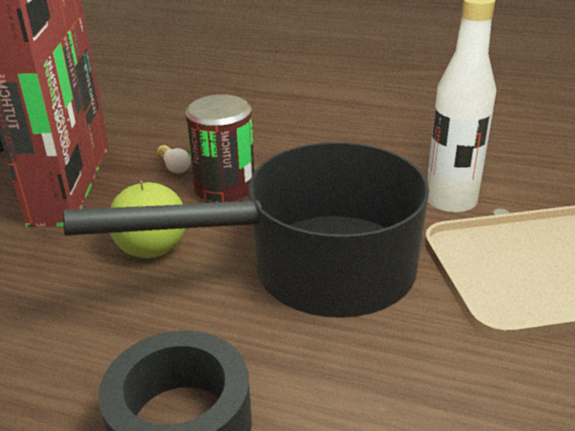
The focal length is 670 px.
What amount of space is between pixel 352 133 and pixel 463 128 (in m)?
0.244

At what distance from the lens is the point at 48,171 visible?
2.337 ft

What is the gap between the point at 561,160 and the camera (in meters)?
0.855

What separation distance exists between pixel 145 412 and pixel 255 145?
0.455 meters

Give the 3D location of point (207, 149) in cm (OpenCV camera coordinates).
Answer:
(-8.9, -7.3, 74.1)

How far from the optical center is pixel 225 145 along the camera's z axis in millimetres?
737

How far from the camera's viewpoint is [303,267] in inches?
23.46

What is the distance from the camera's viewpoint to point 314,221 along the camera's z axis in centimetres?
74.5

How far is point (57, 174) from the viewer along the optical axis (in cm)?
71.5

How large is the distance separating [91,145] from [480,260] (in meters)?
0.482

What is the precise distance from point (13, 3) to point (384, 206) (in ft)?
1.367

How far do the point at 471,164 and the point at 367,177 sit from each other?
0.116 meters

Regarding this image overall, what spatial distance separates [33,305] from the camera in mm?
643

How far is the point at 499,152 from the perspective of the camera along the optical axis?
2.873 feet

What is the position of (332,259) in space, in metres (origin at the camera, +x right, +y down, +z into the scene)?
(0.039, 0.039, 0.582)

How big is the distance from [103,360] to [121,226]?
120mm

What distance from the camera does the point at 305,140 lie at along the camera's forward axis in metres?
0.914

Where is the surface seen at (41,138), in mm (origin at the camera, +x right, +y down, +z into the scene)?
(-255, -80, 690)
